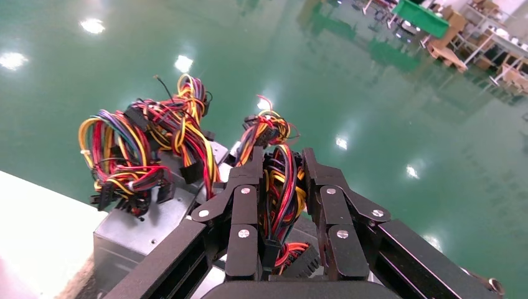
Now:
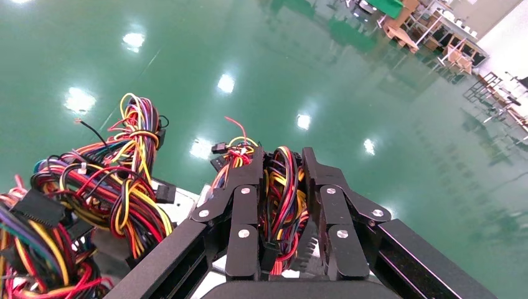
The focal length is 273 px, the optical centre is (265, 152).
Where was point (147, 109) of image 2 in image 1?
[198, 86]
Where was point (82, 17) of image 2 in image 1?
[147, 43]
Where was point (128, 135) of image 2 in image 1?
[183, 101]
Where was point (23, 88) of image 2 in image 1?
[98, 99]
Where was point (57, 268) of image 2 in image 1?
[137, 159]
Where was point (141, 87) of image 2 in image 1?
hidden
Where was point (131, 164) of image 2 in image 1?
[184, 116]
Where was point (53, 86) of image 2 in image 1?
[120, 98]
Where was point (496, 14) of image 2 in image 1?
out of view
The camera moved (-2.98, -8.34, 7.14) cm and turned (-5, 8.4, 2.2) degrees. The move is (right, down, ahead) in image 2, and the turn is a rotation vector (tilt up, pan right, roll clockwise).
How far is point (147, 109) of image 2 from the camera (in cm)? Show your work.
Match in image 1: (198, 86)
Lens distortion: small
With the camera's turn undone = (198, 86) rotated by (5, -8.4, -2.2) degrees = (148, 60)
Disparity in y = 60 − 109 = -49 px
Pixels from centre = 60 − 152 = -92 px
Depth = (focal length × move down − pixels from centre × move ahead) ÷ disparity = (273 × (-8.34) − (-92) × 7.14) ÷ (-49) = (-2276.82 − (-656.88)) ÷ (-49) = -1619.94 ÷ (-49) = 33.1 cm
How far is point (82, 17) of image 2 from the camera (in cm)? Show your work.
Match in image 1: (147, 43)
Lens distortion: small
With the camera's turn undone = (147, 43) rotated by (5, -8.4, -2.2) degrees = (84, 10)
Disparity in y = 10 − 17 = -7 px, too small to triangulate
Depth by eye ≈ 168.7 cm
